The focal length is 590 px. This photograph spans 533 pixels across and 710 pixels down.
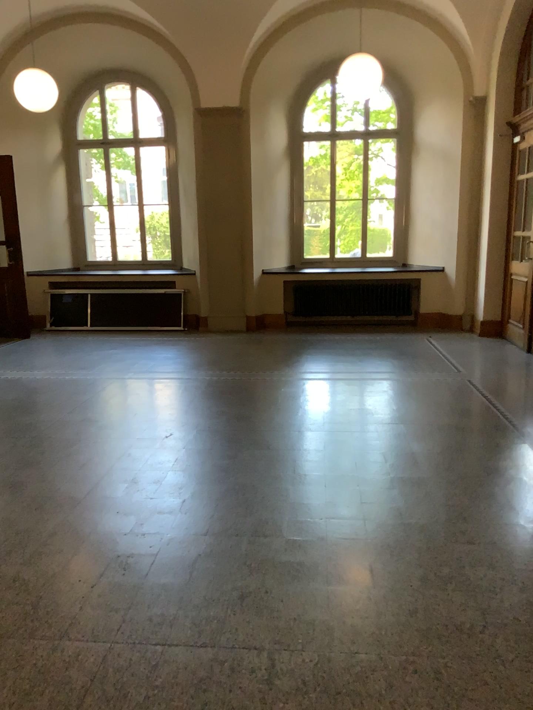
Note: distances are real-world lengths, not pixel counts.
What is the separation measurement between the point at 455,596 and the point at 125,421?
306 centimetres

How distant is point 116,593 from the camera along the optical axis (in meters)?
2.47

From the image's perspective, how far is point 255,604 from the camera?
239 cm

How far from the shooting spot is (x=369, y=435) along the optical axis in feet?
14.2

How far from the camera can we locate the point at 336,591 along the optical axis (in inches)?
97.4

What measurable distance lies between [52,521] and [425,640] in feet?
6.43

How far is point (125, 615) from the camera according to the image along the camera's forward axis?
2332 mm

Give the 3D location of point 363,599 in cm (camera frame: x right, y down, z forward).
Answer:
(40, 103, 241)

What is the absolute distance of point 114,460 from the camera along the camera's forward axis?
3926 mm

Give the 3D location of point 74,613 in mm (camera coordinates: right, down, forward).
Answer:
(-761, 1063, 2352)

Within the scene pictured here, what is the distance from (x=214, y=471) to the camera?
374 cm

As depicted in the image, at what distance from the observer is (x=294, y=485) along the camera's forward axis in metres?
3.51

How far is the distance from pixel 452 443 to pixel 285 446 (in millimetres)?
1160

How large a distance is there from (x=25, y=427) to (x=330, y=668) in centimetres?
339

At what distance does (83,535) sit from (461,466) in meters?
2.29

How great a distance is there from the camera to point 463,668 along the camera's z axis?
2.02 metres

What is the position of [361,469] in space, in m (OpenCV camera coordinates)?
(0.61, 0.77, 3.73)
